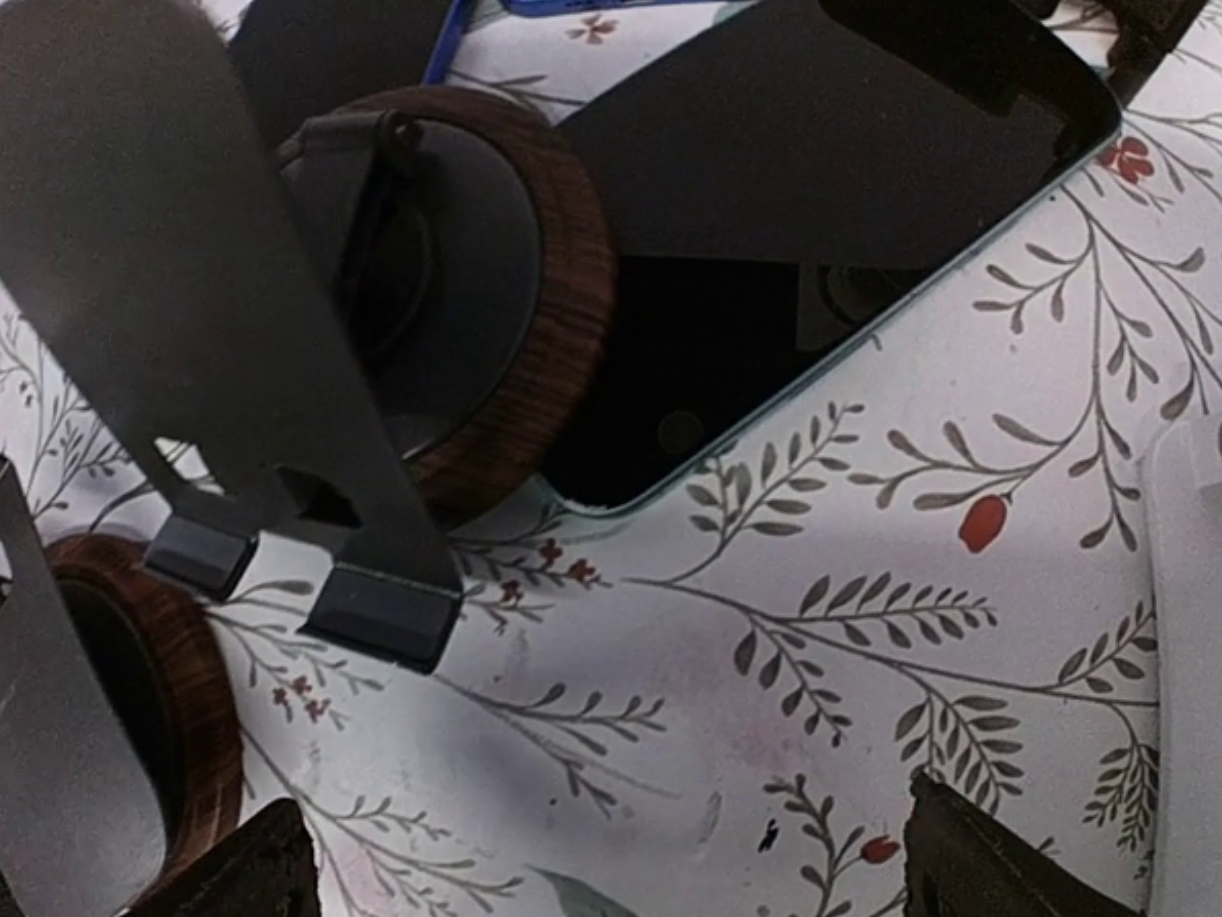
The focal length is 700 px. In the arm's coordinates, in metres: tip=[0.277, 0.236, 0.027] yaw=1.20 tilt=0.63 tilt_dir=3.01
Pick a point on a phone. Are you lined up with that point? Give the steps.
Phone: pixel (933, 124)
Where the gripper would land if lowered straight down: (630, 803)
Gap right in the image ≈ 0.066 m
Gap up in the image ≈ 0.122 m
Image right, in the arm's axes = (cos(yaw), sin(yaw)) = (cos(1.20), sin(1.20)) = (0.362, 0.932)
Image up, in the arm's axes = (-sin(yaw), cos(yaw)) = (-0.932, 0.362)
Move = gap right × image right + gap up × image up = 0.066 × (0.362, 0.932) + 0.122 × (-0.932, 0.362) = (-0.090, 0.106) m
Target = tip + move = (0.277, 0.236) + (-0.090, 0.106) = (0.187, 0.342) m
Length of the move = √((-0.090)² + 0.106²) = 0.139 m
Lined up (within 0.02 m)? 0.139 ≥ 0.02, so no
